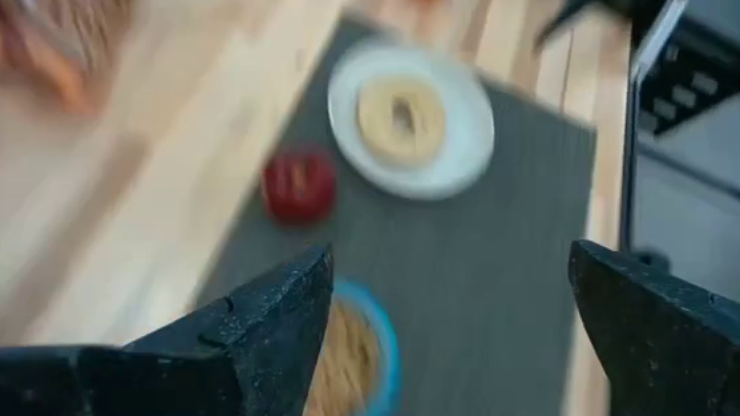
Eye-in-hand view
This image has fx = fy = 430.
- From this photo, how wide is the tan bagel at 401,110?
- about 9.6cm
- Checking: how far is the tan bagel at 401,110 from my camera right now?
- about 46.3cm
